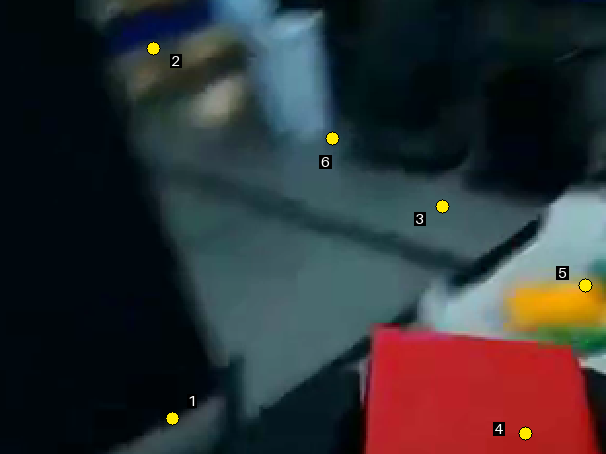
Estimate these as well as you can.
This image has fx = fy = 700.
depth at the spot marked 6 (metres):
3.87
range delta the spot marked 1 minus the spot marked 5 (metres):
1.37
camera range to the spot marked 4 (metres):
0.08
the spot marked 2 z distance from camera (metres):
4.54
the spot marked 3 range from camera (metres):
2.83
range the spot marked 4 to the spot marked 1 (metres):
1.90
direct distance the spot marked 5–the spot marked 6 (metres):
3.41
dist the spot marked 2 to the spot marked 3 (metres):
2.47
